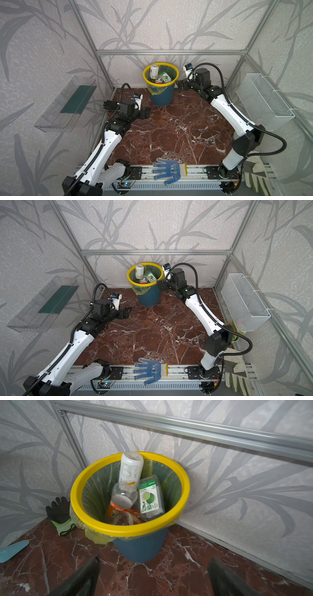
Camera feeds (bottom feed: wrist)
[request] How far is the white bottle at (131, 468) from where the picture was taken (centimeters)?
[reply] ~31 centimeters.
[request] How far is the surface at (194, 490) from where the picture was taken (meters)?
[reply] ~0.42 meters.
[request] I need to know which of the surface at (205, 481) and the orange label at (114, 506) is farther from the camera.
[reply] The surface at (205, 481).
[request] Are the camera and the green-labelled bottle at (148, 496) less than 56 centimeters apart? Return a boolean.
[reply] True
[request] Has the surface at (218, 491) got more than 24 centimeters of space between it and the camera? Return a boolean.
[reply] True
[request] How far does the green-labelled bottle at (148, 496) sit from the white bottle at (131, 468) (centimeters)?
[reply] ~9 centimeters.
